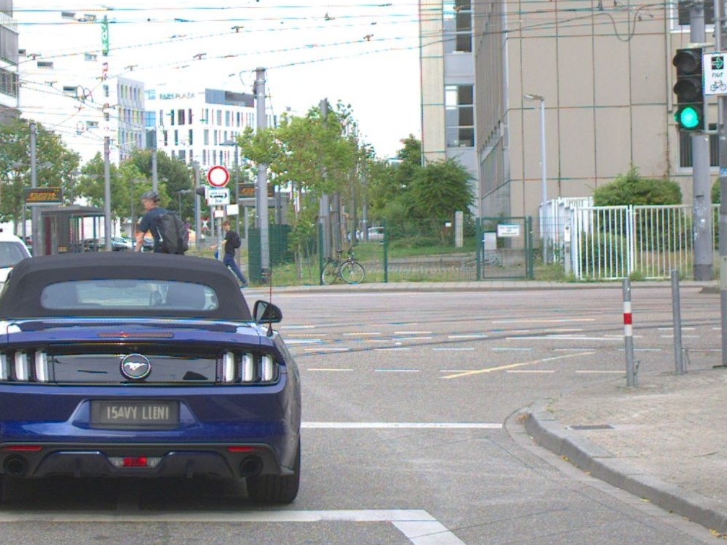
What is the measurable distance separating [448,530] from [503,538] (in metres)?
0.46

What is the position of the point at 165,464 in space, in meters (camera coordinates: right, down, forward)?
(-1.00, 0.96, 12.46)

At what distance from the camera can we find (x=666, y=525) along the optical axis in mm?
13126

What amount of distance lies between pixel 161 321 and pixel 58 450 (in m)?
0.99

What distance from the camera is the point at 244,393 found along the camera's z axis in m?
12.5

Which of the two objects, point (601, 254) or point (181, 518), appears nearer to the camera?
point (181, 518)

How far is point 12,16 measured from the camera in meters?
45.4

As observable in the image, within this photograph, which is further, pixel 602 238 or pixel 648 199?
pixel 648 199

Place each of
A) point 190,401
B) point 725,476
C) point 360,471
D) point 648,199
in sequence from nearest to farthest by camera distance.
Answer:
point 190,401, point 725,476, point 360,471, point 648,199

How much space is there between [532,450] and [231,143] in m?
49.6

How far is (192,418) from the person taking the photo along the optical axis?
41.2 ft

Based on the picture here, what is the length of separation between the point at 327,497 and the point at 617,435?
3.57 meters

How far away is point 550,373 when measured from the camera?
2527 cm

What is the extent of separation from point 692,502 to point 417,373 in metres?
11.4

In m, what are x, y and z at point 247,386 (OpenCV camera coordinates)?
(-0.59, 0.58, 12.60)

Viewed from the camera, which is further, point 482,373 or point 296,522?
point 482,373

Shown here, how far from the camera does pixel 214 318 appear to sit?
13.0m

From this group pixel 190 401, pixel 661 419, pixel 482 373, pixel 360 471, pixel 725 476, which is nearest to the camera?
pixel 190 401

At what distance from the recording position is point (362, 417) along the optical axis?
64.8 ft

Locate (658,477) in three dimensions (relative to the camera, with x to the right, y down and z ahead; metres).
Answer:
(1.77, 1.22, 14.99)

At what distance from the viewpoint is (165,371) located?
1241 cm

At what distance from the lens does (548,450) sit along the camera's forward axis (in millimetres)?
17313

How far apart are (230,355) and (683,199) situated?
187 feet
